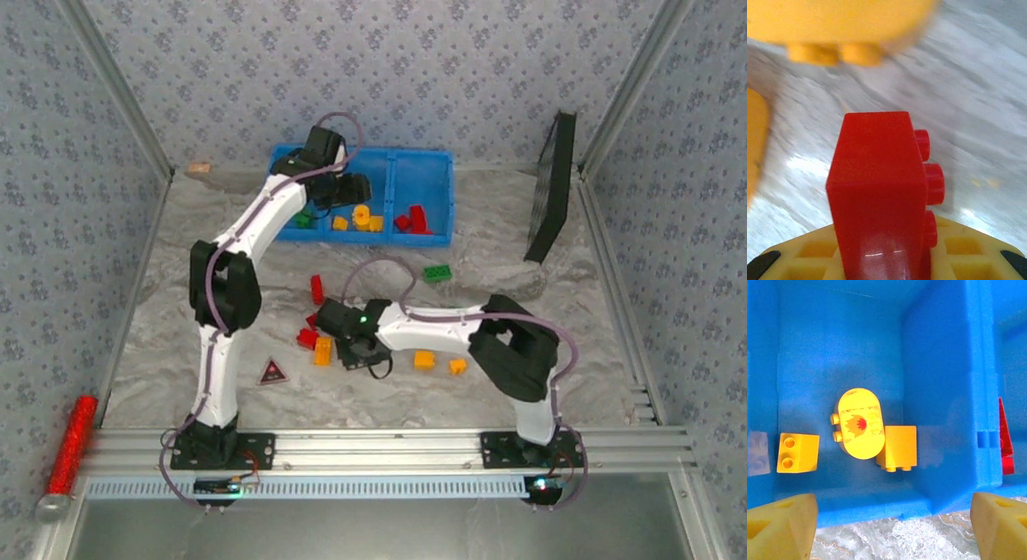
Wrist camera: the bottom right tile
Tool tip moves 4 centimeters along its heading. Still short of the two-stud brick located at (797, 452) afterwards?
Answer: yes
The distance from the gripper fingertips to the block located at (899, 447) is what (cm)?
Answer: 12.2 centimeters
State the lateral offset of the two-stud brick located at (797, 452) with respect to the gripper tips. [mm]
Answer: 76 millimeters left
